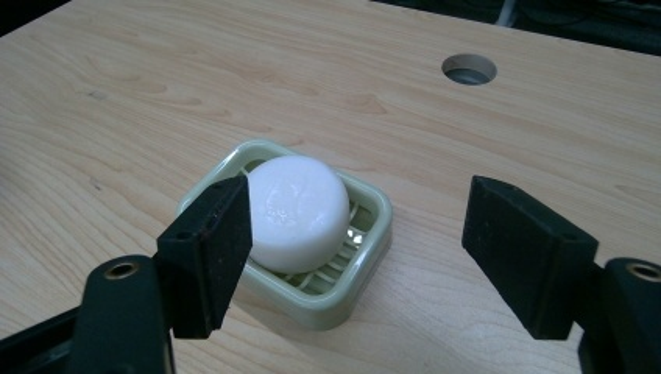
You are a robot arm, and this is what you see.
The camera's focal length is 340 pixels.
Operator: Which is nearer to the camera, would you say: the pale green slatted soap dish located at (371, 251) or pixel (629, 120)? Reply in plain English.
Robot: The pale green slatted soap dish located at (371, 251) sits closer.
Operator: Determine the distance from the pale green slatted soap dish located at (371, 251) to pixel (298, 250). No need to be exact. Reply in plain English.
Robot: Somewhere around 4cm.
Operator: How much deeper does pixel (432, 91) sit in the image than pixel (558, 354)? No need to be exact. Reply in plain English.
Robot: 13cm.
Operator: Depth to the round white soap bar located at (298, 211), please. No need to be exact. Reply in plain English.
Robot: Maybe 18cm.
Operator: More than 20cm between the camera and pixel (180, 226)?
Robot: No
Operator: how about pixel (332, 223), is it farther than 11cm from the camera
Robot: Yes
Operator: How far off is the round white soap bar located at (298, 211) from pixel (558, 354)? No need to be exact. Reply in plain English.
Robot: Around 16cm.
